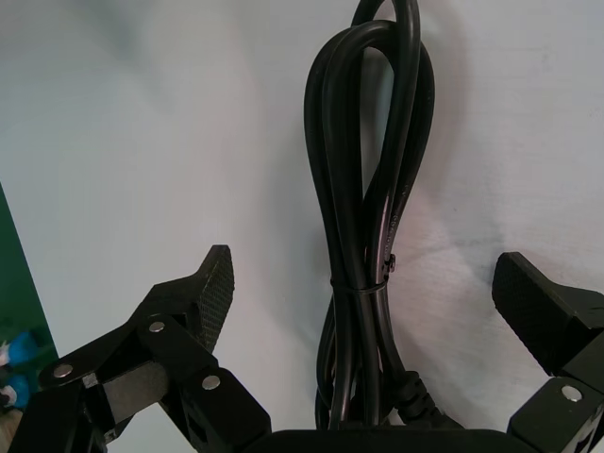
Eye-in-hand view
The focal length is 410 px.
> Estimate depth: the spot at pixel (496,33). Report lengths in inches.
Maybe 4.9 in.
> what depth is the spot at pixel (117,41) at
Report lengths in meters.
Close to 0.219 m.
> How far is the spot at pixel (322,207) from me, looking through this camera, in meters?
Estimated at 0.151 m.
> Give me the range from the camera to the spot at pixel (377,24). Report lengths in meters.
Looks like 0.128 m.
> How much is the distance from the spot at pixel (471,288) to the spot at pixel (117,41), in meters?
roughly 0.210 m
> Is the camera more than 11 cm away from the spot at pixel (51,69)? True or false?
true
